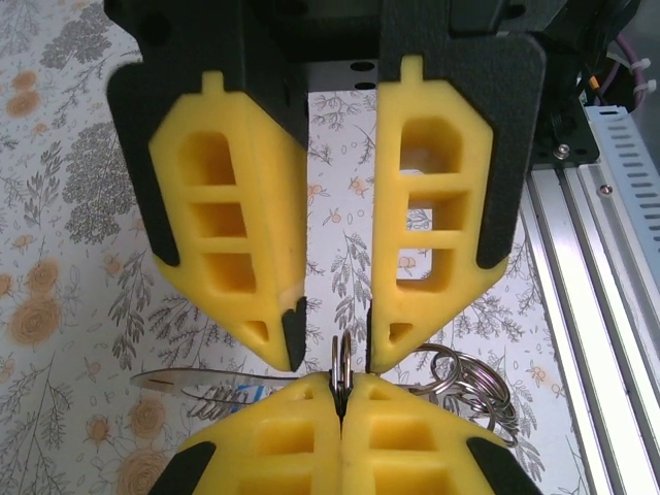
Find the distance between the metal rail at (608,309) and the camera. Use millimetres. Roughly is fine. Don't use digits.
three hundred fourteen millimetres

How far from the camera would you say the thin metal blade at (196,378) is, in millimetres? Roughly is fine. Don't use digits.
three hundred sixteen millimetres

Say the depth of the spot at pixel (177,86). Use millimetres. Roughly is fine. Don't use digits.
seventy millimetres

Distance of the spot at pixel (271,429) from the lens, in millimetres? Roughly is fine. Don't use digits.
seventy-two millimetres

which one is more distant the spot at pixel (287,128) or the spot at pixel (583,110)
the spot at pixel (583,110)

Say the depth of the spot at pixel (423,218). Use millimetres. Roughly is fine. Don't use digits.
three hundred sixty-two millimetres

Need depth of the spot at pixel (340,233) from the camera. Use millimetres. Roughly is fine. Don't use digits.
three hundred sixty-one millimetres

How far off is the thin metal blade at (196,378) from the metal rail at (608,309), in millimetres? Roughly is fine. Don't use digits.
three hundred thirty-one millimetres

